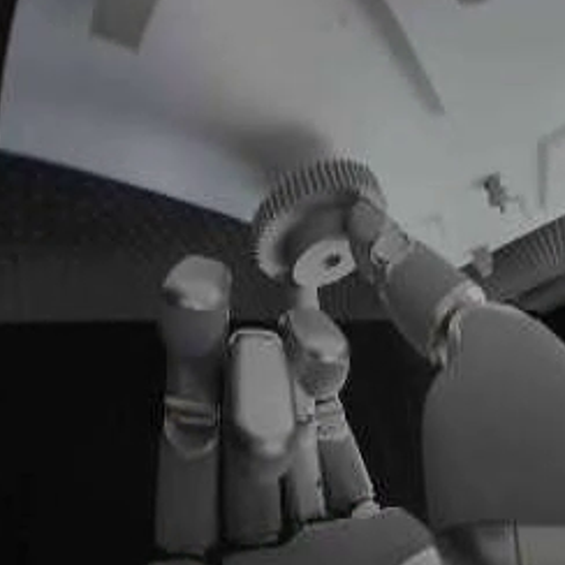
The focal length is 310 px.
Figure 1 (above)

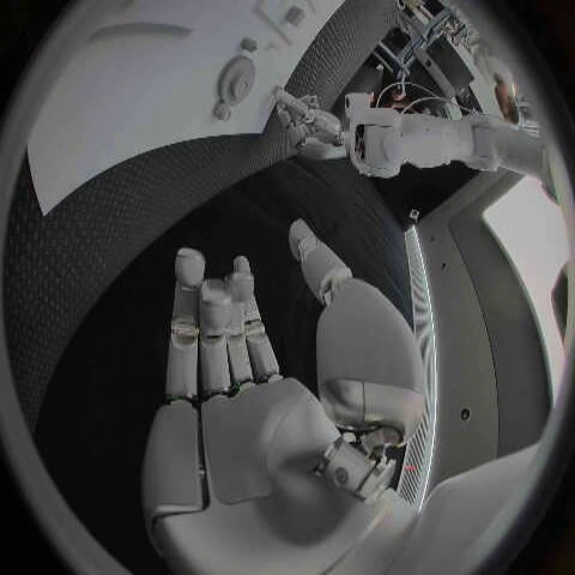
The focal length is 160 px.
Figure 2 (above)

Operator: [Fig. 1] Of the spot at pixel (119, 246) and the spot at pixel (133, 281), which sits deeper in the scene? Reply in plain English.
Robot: The farther one is the spot at pixel (133, 281).
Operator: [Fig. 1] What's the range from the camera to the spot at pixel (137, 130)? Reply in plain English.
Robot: 11.2 cm, roughly.
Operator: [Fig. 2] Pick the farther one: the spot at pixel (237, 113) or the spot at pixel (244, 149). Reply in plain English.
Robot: The spot at pixel (244, 149) is the farther one.
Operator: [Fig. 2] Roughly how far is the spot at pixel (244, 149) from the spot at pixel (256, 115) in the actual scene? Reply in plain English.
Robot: Estimated: 7.8 cm.
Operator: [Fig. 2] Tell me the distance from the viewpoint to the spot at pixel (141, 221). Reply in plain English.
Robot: Looks like 17.8 cm.
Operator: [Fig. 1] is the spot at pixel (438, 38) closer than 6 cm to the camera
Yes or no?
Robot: No.
